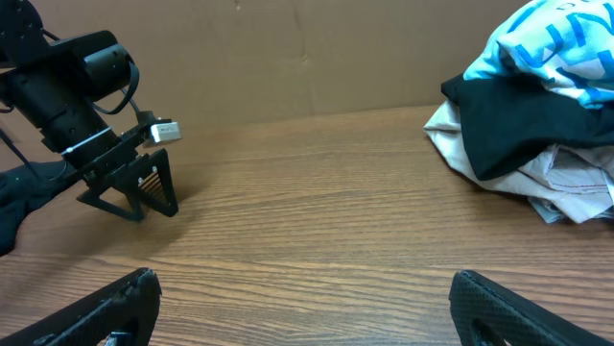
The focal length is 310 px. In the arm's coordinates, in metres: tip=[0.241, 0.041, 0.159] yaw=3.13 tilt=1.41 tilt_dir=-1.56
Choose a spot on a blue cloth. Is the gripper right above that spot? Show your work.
Blue cloth: pixel (551, 43)
Spot straight below the gripper: below the picture
Error right in the picture ≈ 0.224 m
Error up in the picture ≈ 0.240 m
Picture right, in the arm's axes = (cos(yaw), sin(yaw)) = (cos(3.13), sin(3.13)) = (-1.000, 0.012)
Picture up, in the arm's axes = (-sin(yaw), cos(yaw)) = (-0.012, -1.000)
Move = error right × picture right + error up × picture up = 0.224 × (-1.000, 0.012) + 0.240 × (-0.012, -1.000) = (-0.227, -0.237) m
New position = tip + move = (0.241, 0.041) + (-0.227, -0.237) = (0.014, -0.196) m
Distance to move = √((-0.227)² + (-0.237)²) = 0.328 m
Lined up (within 0.02 m)? 0.328 ≥ 0.02, so no
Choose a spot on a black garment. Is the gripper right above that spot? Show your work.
Black garment: pixel (519, 118)
Spot straight below the gripper: below the picture
Error right in the picture ≈ 0.193 m
Error up in the picture ≈ 0.211 m
Picture right, in the arm's axes = (cos(yaw), sin(yaw)) = (cos(3.13), sin(3.13)) = (-1.000, 0.012)
Picture up, in the arm's axes = (-sin(yaw), cos(yaw)) = (-0.012, -1.000)
Move = error right × picture right + error up × picture up = 0.193 × (-1.000, 0.012) + 0.211 × (-0.012, -1.000) = (-0.196, -0.209) m
New position = tip + move = (0.241, 0.041) + (-0.196, -0.209) = (0.045, -0.168) m
Distance to move = √((-0.196)² + (-0.209)²) = 0.287 m
Lined up (within 0.02 m)? 0.287 ≥ 0.02, so no
